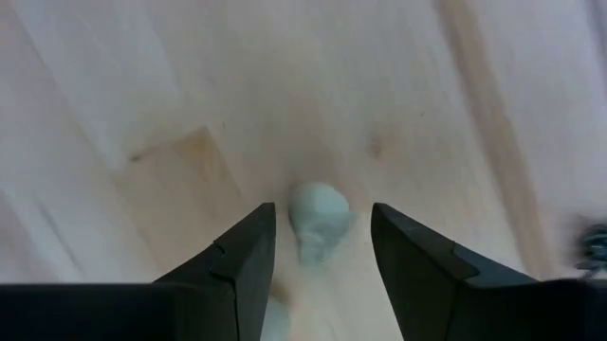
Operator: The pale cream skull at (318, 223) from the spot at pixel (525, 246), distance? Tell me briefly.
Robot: Around 0.079 m, point to point.
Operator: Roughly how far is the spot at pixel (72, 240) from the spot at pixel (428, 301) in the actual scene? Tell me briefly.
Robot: Somewhere around 0.134 m.
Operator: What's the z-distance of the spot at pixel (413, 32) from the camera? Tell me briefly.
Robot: Roughly 0.101 m from the viewpoint.
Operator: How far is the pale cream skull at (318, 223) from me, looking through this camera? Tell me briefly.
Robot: Roughly 0.114 m from the viewpoint.
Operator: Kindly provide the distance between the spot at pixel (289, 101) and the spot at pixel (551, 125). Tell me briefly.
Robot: Estimated: 0.091 m.
